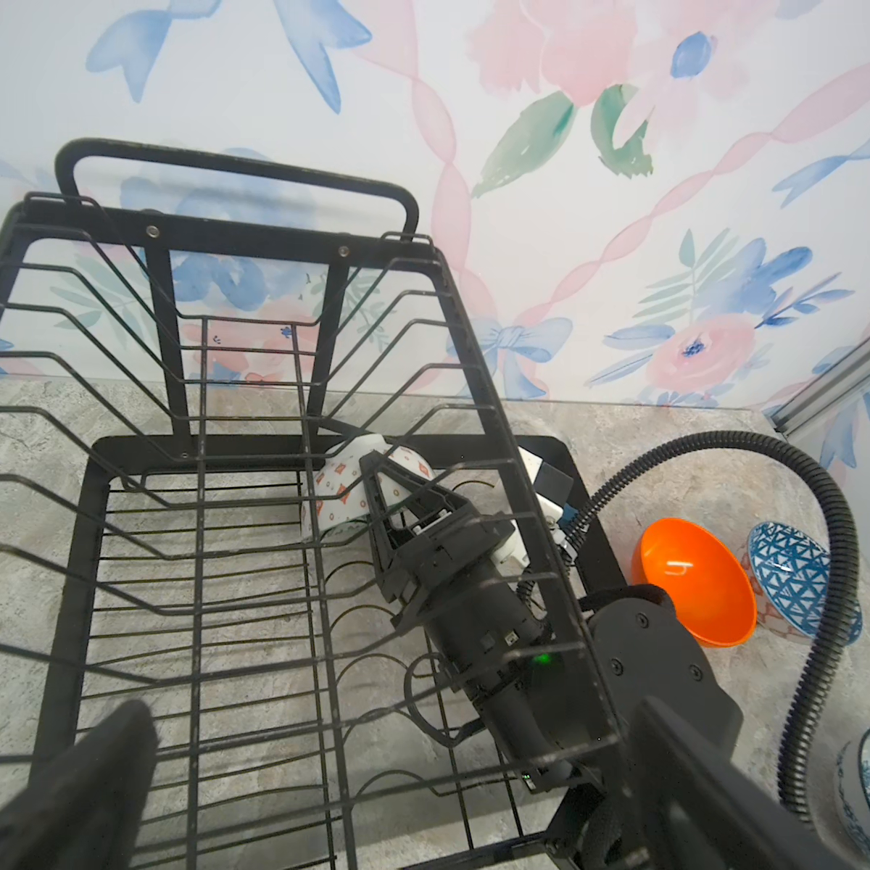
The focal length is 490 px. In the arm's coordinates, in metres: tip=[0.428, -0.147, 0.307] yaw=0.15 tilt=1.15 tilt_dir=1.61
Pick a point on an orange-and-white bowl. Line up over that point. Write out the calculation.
Orange-and-white bowl: at (340, 497)
Where the gripper would land: (281, 821)
Gap right in the image ≈ 0.010 m
Gap up in the image ≈ 0.160 m
Image right, in the arm's axes = (cos(yaw), sin(yaw)) = (cos(0.15), sin(0.15)) = (0.989, 0.149)
Image up, in the arm's axes = (-sin(yaw), cos(yaw)) = (-0.149, 0.989)
Move = gap right × image right + gap up × image up = 0.010 × (0.989, 0.149) + 0.160 × (-0.149, 0.989) = (-0.014, 0.160) m
New position = tip + move = (0.428, -0.147) + (-0.014, 0.160) = (0.414, 0.013) m
Length of the move = √((-0.014)² + 0.160²) = 0.161 m
Lined up before moving (within 0.02 m)? 0.161 ≥ 0.02, so no
